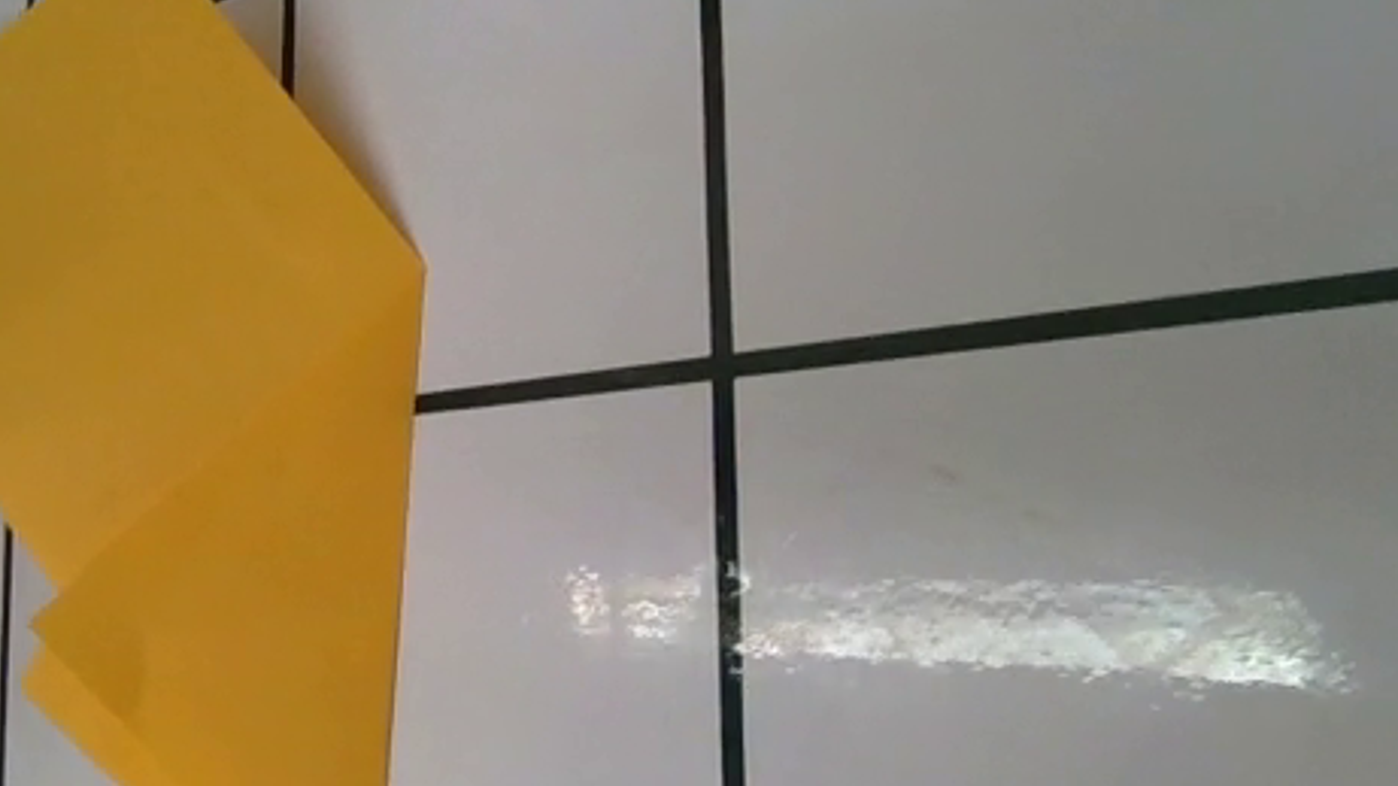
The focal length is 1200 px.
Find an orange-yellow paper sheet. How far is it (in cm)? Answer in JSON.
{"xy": [137, 283], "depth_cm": 23.2}
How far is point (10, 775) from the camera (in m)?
0.293
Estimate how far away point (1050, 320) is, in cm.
16.2
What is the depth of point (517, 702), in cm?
20.7
